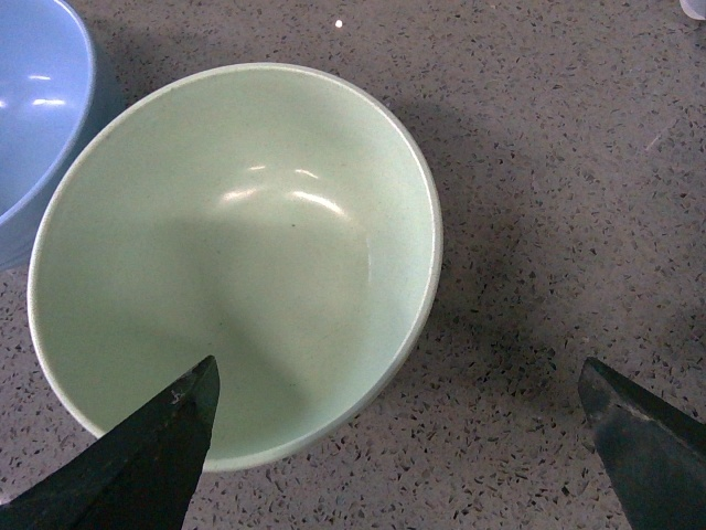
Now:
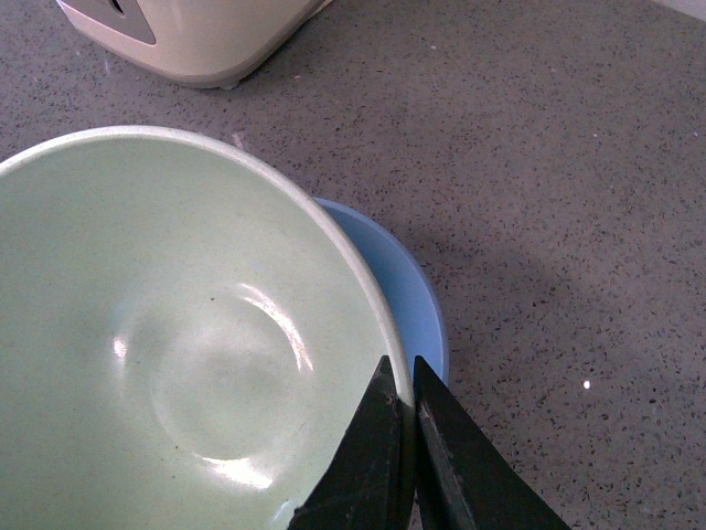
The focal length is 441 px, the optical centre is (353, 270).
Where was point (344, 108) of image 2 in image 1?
out of view
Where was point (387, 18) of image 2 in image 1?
out of view
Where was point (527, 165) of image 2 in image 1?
out of view
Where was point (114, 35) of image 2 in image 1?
out of view
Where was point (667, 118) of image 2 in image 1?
out of view
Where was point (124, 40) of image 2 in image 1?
out of view
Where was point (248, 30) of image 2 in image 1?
out of view
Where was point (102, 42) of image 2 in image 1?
out of view
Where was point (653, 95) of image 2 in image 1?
out of view
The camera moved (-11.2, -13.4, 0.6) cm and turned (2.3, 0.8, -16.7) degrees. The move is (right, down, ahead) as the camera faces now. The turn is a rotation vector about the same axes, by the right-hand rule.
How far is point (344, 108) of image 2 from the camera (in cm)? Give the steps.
In image 1: out of view, so can't triangulate
Depth: about 28.7 cm
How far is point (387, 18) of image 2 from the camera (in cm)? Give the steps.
In image 1: out of view, so can't triangulate
Depth: about 31.8 cm
